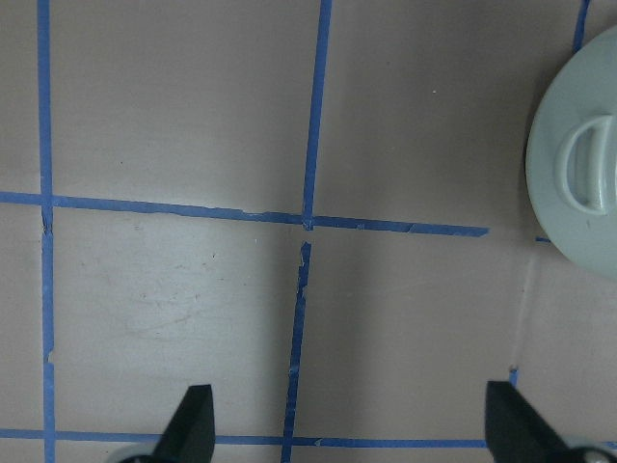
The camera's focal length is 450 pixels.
Query: Give the distance from the end effector fingertips to the lid located at 573,137. (Unit: centimeters) Round it. Don't use digits.
Result: twenty-seven centimetres
